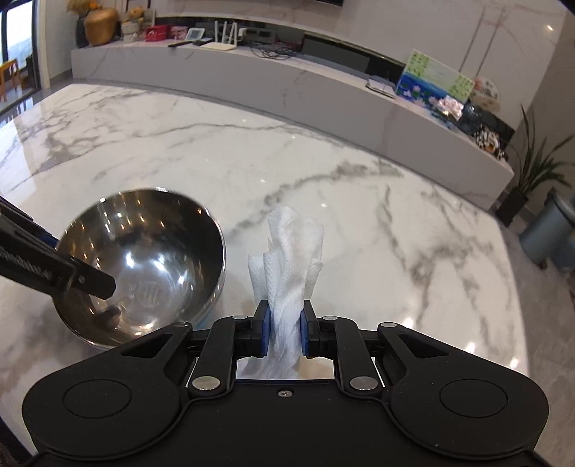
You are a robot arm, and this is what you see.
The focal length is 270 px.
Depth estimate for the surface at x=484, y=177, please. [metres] about 1.127 metres
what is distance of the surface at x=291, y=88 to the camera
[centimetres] about 122.0 centimetres
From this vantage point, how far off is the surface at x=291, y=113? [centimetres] about 131.7 centimetres
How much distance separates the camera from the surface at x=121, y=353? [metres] about 0.062 metres
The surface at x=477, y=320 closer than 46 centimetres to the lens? yep
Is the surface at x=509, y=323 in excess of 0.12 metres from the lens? yep
